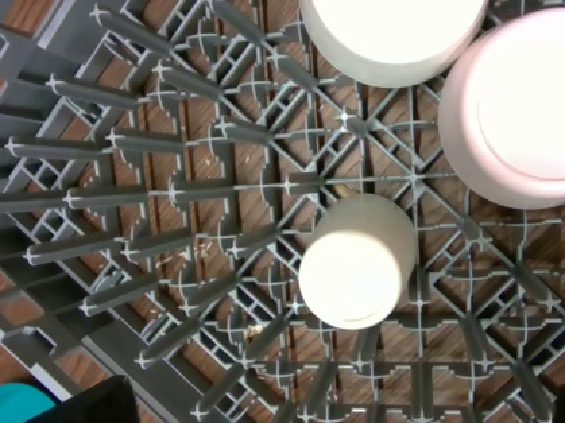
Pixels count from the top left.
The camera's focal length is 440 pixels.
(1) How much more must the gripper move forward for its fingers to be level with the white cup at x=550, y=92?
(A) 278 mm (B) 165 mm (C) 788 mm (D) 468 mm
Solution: (B) 165 mm
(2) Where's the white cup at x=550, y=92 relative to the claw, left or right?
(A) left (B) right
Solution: (B) right
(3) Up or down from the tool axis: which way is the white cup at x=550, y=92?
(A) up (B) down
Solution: (A) up
